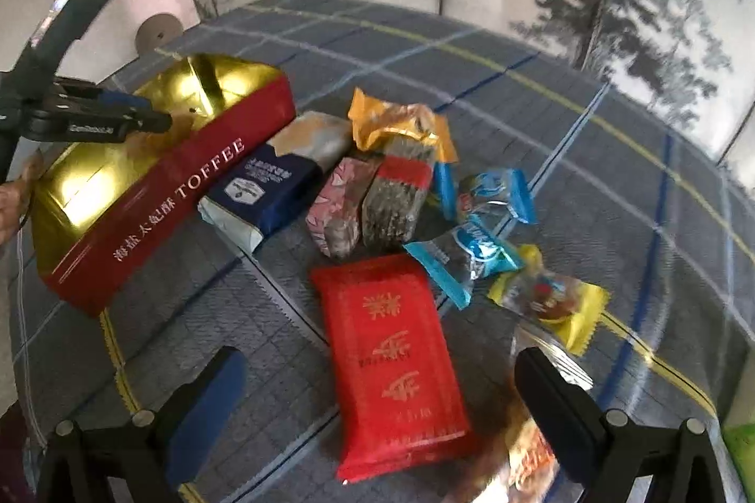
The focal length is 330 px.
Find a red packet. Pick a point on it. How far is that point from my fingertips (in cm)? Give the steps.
Where the fingertips would meet: at (382, 342), depth ~ 12.9 cm
Red packet: at (396, 363), depth ~ 14.7 cm
Forward = object depth - fingertip depth = 14.7 - 12.9 = 1.8 cm
Right of the fingertips ~ 0.7 cm
Down from the fingertips ~ 1.5 cm
Distance = sqrt(forward**2 + right**2 + down**2) = sqrt(1.8**2 + 0.7**2 + 1.5**2) = 2.4 cm
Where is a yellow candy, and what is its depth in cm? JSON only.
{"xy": [556, 299], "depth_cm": 15.3}
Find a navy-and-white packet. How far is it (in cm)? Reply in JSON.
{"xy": [258, 193], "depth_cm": 20.4}
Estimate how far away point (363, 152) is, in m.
0.235
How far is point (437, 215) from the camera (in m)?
0.210
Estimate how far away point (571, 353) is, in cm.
15.0
